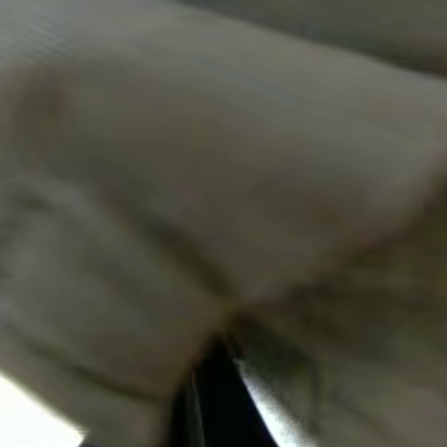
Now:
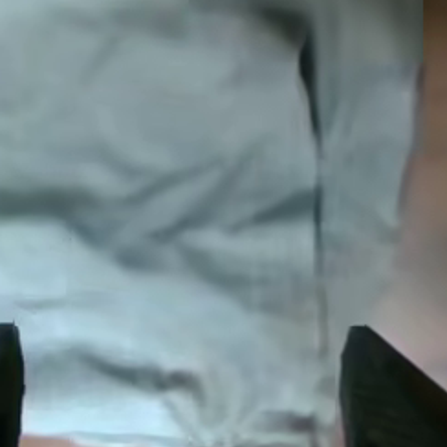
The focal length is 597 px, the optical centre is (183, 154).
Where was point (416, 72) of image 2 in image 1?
out of view
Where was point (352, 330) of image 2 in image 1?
on the gripper
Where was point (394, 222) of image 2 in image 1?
out of view
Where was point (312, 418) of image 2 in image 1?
out of view
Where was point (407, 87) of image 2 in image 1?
out of view
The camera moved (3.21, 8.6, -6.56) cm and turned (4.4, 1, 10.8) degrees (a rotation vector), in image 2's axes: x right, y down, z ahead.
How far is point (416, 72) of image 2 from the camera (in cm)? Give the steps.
Match in image 1: out of view, so can't triangulate
Depth by eye: about 14.9 cm
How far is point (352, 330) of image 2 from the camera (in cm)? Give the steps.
Match in image 1: it moves with the camera, so can't triangulate
Depth by eye: about 9.2 cm
